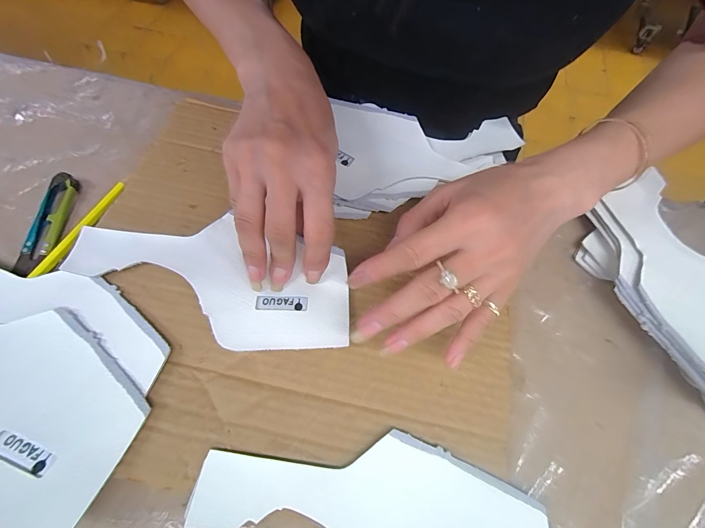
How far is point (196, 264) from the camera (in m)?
0.218
